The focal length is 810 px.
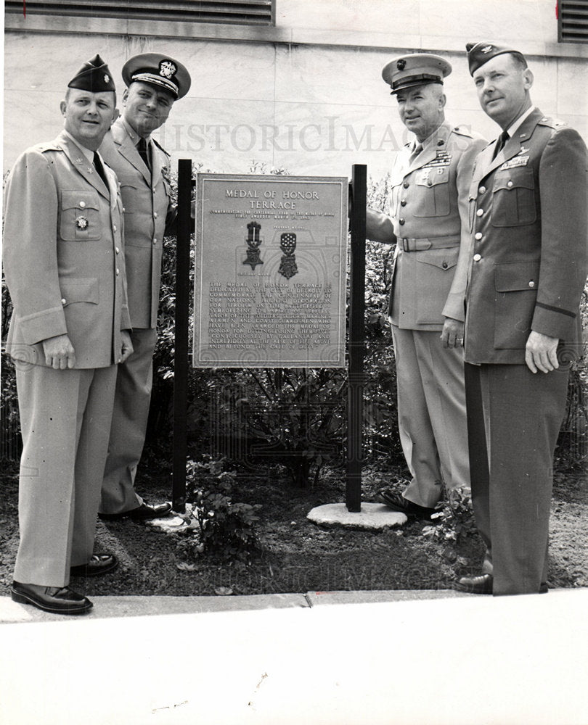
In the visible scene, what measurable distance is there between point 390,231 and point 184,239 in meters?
1.09

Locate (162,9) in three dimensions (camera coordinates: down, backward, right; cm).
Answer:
(-156, -358, -58)

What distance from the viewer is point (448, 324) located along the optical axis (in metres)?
3.93

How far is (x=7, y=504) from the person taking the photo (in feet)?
12.5

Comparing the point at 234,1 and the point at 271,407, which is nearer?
the point at 234,1

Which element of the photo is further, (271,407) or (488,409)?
(271,407)

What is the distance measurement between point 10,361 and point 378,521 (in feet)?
6.82

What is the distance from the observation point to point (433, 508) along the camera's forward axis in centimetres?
423

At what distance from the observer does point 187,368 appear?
14.0 feet

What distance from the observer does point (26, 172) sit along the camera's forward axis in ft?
10.7

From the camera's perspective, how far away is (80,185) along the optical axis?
11.1 feet

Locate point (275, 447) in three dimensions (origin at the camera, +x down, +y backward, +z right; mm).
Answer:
(470, -4469, -102)

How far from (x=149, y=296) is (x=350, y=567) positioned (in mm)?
1678

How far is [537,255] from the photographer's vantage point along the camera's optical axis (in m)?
3.34

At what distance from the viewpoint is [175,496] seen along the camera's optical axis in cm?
420

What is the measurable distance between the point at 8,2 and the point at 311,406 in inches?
96.6

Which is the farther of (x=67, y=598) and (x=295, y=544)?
(x=295, y=544)

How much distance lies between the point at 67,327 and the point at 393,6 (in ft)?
6.64

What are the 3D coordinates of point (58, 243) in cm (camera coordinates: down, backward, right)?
(-49, -335, -97)

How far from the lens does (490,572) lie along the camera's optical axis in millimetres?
3660

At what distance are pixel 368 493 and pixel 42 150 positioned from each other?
2.41 metres
